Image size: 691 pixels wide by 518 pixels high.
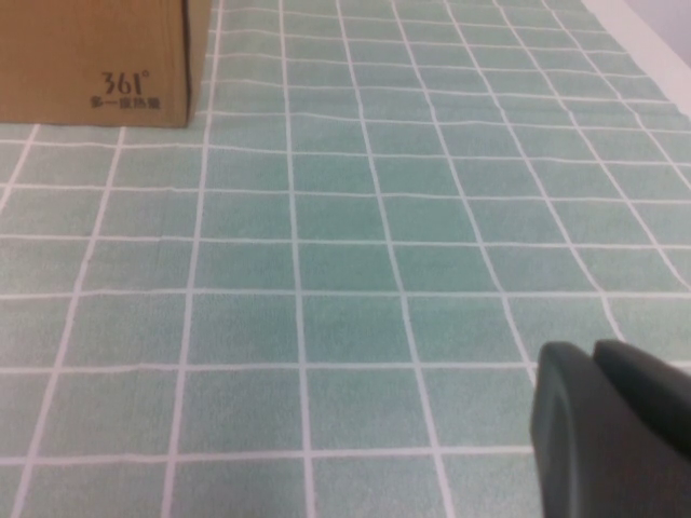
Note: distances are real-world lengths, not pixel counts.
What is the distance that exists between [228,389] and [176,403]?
0.020m

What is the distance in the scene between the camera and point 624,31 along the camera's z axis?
1.807 feet

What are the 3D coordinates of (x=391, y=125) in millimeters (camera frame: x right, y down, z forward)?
(30, -93, 414)

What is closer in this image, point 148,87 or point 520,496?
point 520,496

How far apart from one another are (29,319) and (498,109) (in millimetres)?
314

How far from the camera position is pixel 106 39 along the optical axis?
0.346 m

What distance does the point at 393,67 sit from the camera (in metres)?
0.470

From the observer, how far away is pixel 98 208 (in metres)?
0.331

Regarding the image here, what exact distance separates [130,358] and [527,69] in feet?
1.185

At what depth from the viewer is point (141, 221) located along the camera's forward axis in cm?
32.7

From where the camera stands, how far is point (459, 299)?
0.310 m

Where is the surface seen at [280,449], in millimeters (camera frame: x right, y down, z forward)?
(-23, 66, 245)

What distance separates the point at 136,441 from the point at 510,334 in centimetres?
16.5

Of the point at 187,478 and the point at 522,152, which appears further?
the point at 522,152

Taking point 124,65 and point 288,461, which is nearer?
point 288,461

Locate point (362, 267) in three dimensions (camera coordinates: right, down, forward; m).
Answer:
(0.009, -0.003, 0.319)

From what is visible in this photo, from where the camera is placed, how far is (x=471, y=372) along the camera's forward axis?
27.9 cm

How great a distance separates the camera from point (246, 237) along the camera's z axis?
326 millimetres

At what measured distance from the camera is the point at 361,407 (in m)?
0.261

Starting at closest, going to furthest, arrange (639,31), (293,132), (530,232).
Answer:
(530,232) < (293,132) < (639,31)

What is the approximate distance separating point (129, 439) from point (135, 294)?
7.4 centimetres

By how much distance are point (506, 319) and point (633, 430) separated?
225 millimetres

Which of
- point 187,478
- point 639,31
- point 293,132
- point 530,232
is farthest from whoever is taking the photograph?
point 639,31
